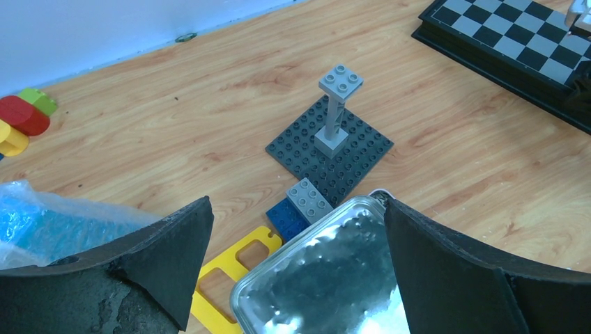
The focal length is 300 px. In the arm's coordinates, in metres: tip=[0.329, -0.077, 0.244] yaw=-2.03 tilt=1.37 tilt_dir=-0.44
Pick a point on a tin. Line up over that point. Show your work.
Tin: pixel (327, 279)
Spot straight below the gripper: (307, 266)
Offset right in the image ≈ 0.020 m
Offset up in the image ≈ -0.013 m
Image right, in the arm's axes = (cos(yaw), sin(yaw)) = (cos(-2.03), sin(-2.03)) = (-0.443, -0.896)
Image up, in the arm's axes = (-sin(yaw), cos(yaw)) = (0.896, -0.443)
Move = offset right * image right + offset up * image up = 0.020 * (-0.443, -0.896) + (-0.013) * (0.896, -0.443) = (-0.021, -0.012) m
Target = tip + move = (0.329, -0.077) + (-0.021, -0.012) = (0.308, -0.089) m
Length of the move = sqrt((-0.021)^2 + (-0.012)^2) = 0.024 m
Lined up already (within 0.02 m)? 0.024 >= 0.02, so no
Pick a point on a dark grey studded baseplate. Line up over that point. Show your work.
Dark grey studded baseplate: pixel (306, 154)
Spot straight below the gripper: (307, 266)
Offset right in the image ≈ -0.002 m
Offset up in the image ≈ 0.155 m
Image right, in the arm's axes = (cos(yaw), sin(yaw)) = (cos(-2.03), sin(-2.03)) = (-0.443, -0.896)
Image up, in the arm's axes = (-sin(yaw), cos(yaw)) = (0.896, -0.443)
Move = offset right * image right + offset up * image up = -0.002 * (-0.443, -0.896) + 0.155 * (0.896, -0.443) = (0.140, -0.067) m
Target = tip + move = (0.329, -0.077) + (0.140, -0.067) = (0.469, -0.144) m
Length of the move = sqrt(0.140^2 + (-0.067)^2) = 0.155 m
Lined up already (within 0.02 m)? 0.155 >= 0.02, so no
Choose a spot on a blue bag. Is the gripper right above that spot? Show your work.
Blue bag: pixel (42, 216)
Spot straight below the gripper: (307, 266)
Offset right in the image ≈ -0.163 m
Offset up in the image ≈ 0.005 m
Image right, in the arm's axes = (cos(yaw), sin(yaw)) = (cos(-2.03), sin(-2.03)) = (-0.443, -0.896)
Image up, in the arm's axes = (-sin(yaw), cos(yaw)) = (0.896, -0.443)
Move = offset right * image right + offset up * image up = -0.163 * (-0.443, -0.896) + 0.005 * (0.896, -0.443) = (0.077, 0.144) m
Target = tip + move = (0.329, -0.077) + (0.077, 0.144) = (0.406, 0.067) m
Length of the move = sqrt(0.077^2 + 0.144^2) = 0.163 m
Lined up (within 0.02 m)? 0.163 >= 0.02, so no
